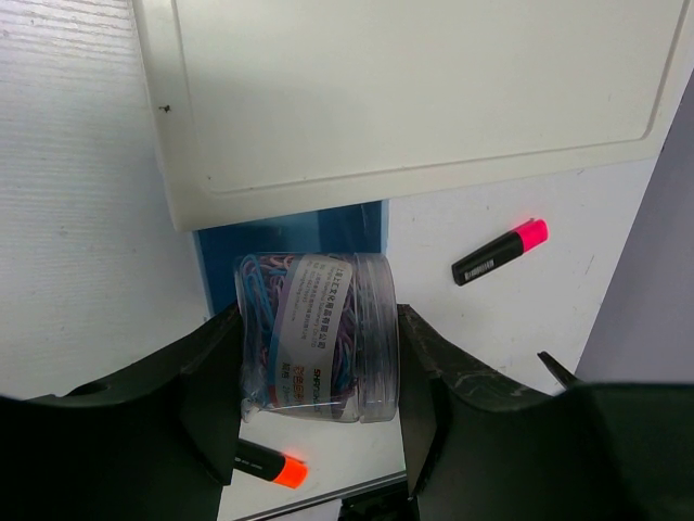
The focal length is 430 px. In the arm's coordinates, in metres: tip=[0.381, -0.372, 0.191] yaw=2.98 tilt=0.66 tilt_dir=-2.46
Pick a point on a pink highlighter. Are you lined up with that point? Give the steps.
Pink highlighter: at (531, 233)
Where the gripper would land, going straight down: (323, 312)
Gap right in the picture ≈ 0.289 m
Gap up in the picture ≈ -0.063 m, after correcting for the viewing angle (in raw pixels, the point is above the landing spot)
Picture right, in the arm's axes = (cos(yaw), sin(yaw)) = (cos(2.98), sin(2.98)) = (-0.987, 0.161)
Picture up, in the arm's axes = (-sin(yaw), cos(yaw)) = (-0.161, -0.987)
Move = gap right × picture right + gap up × picture up = 0.289 × (-0.987, 0.161) + (-0.063) × (-0.161, -0.987) = (-0.275, 0.109) m
New position = tip + move = (0.381, -0.372) + (-0.275, 0.109) = (0.106, -0.263) m
Length of the move = √((-0.275)² + 0.109²) = 0.296 m
Lined up (within 0.02 m)? 0.296 ≥ 0.02, so no
